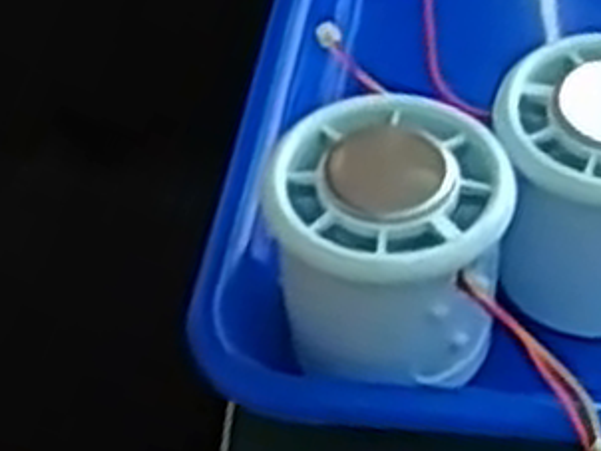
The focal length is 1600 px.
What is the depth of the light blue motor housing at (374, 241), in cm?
37.5
